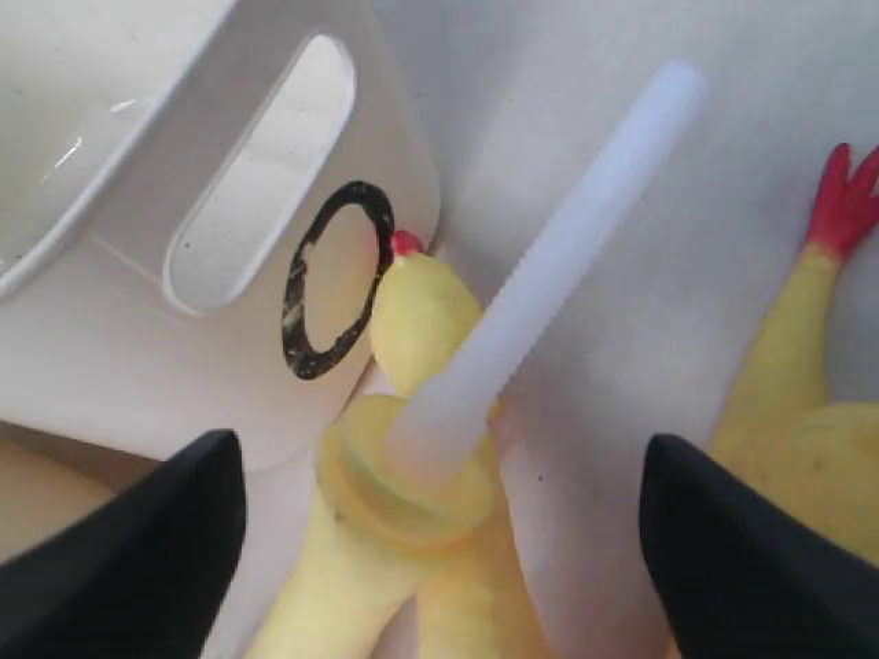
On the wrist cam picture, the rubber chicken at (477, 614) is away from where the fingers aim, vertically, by 41 millimeters down.
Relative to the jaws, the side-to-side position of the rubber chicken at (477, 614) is 7 millimeters right.
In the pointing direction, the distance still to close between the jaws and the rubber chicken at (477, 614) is 11 millimeters.
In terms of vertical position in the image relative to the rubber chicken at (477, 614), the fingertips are further up.
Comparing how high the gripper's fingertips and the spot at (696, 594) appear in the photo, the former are higher.
